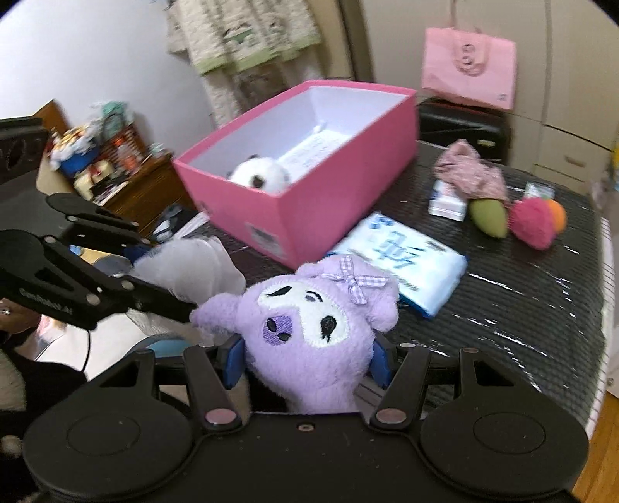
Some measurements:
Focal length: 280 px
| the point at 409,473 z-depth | 3.8 cm |
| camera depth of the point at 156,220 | 117.7 cm |
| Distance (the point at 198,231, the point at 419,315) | 31.7 cm |
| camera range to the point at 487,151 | 74.3 cm |
